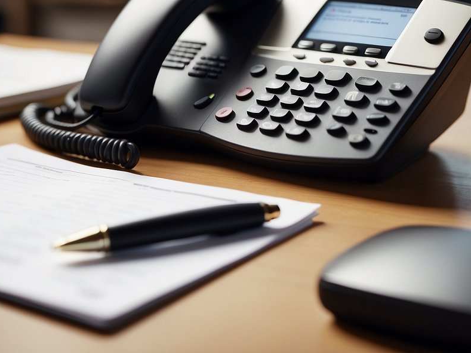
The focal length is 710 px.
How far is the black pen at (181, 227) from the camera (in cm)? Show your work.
Opposite edges: (53, 245), (280, 211)
Actual size across the line of sight ~ 12.1 cm
Apparent size = sqrt((280 - 53)**2 + (245 - 211)**2) = 230 px
Depth = focal length * actual size / apparent size = 710 * 12.1 / 230 = 37.4 cm
